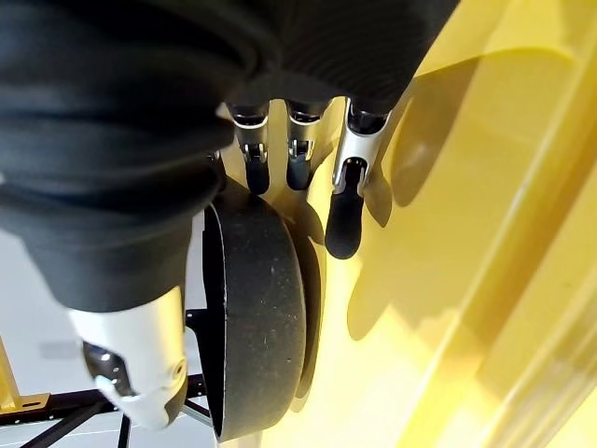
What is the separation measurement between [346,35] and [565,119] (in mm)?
73

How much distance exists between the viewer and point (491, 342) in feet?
0.365

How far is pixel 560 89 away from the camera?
8.4 cm

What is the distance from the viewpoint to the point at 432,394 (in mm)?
138

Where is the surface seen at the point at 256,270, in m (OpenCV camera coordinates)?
(-0.018, 0.021, 0.191)

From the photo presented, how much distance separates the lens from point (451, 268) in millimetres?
121

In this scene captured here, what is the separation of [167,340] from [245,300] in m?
0.102

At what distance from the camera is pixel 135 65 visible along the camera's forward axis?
43mm

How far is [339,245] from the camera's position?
13.8cm

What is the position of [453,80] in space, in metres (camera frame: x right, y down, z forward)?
(0.064, -0.059, 0.111)

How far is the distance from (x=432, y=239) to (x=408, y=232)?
0.041 ft

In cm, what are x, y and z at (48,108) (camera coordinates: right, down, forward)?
(-3.4, -1.9, 4.3)

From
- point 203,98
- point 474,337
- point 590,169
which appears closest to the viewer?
point 203,98

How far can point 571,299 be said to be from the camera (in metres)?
0.089

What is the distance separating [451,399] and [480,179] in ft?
0.309

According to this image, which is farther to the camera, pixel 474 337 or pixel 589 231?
pixel 474 337

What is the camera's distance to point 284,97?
0.086 meters

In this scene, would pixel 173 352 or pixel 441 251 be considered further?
pixel 441 251

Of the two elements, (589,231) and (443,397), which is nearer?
(589,231)

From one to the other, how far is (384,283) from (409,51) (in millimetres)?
112

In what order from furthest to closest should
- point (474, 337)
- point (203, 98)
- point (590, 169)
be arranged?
point (474, 337) > point (590, 169) > point (203, 98)

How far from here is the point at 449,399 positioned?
130 mm

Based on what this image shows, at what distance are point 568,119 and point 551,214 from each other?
28mm
